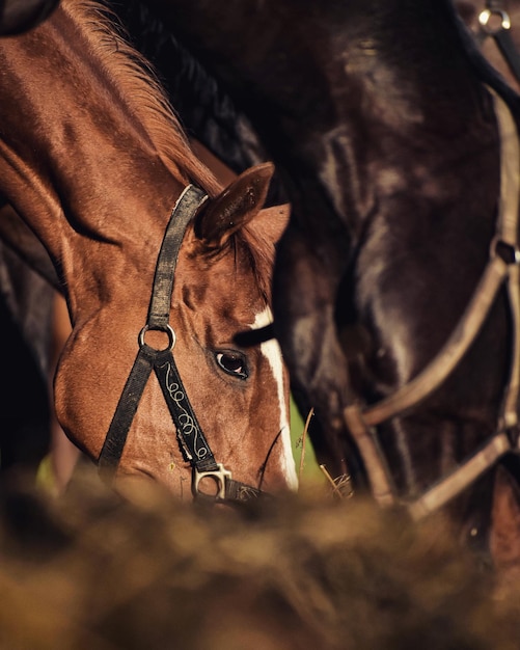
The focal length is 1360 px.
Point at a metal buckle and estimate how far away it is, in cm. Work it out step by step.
Location: (216, 478)
Opposite edges: (192, 487), (230, 476)
Apparent size = √((230 - 192)² + (487 - 476)²) = 40 px
Actual size ≈ 5.2 cm
Distance = focal length · actual size / apparent size = 1360 · 5.2 / 40 = 176.8 cm
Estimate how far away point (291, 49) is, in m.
1.279
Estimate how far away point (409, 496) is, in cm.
126.6
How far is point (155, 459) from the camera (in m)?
1.780
